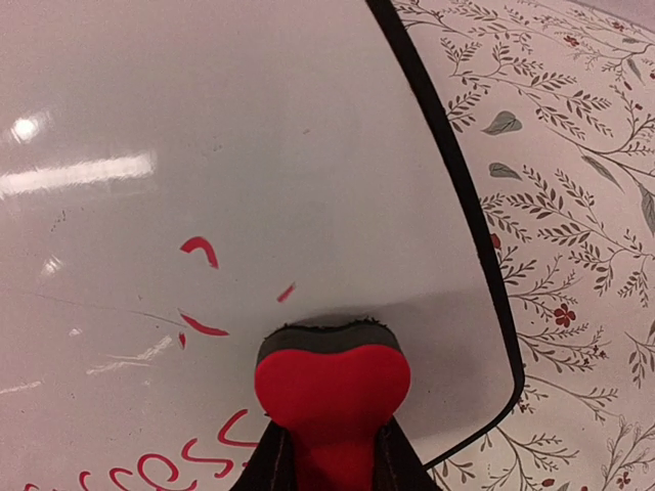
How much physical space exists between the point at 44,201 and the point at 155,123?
0.113 ft

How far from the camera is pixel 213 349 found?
9.0cm

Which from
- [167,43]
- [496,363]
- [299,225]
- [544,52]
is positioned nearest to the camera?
[167,43]

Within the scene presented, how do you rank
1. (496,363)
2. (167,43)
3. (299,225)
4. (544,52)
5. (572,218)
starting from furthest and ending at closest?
(544,52) > (572,218) > (496,363) > (299,225) > (167,43)

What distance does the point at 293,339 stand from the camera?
3.26 inches

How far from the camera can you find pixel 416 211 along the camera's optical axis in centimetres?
8.8

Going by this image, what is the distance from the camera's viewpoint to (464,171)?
0.289ft

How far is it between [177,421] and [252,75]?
0.342ft

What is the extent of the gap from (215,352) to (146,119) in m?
0.06

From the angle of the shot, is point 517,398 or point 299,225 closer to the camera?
point 299,225

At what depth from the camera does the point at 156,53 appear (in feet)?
0.20

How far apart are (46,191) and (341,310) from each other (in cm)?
8.2

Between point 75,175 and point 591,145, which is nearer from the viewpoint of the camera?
point 75,175

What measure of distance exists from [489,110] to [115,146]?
9.13 inches

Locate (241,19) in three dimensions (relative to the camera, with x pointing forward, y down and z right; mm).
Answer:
(63, -48, -19)

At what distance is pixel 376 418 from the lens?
0.253 feet

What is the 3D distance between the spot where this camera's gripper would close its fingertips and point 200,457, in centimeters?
5.6

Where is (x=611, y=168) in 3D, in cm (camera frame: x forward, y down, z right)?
(19.1, -5.5, 20.4)

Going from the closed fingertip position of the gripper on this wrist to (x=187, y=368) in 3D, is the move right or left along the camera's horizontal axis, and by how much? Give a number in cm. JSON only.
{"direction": "left", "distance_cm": 4.2}

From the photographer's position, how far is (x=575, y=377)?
0.525 ft

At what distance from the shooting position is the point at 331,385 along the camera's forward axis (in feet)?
0.25

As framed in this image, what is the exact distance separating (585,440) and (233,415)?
0.660 ft

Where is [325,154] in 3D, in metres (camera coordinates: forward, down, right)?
(0.078, -0.020, -0.001)

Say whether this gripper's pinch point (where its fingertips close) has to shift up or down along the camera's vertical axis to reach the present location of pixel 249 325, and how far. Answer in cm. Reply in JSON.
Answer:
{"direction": "up", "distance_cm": 3.1}

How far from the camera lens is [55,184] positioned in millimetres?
64

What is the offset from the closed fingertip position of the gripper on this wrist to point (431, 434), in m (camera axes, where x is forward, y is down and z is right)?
(0.033, 0.027, 0.041)
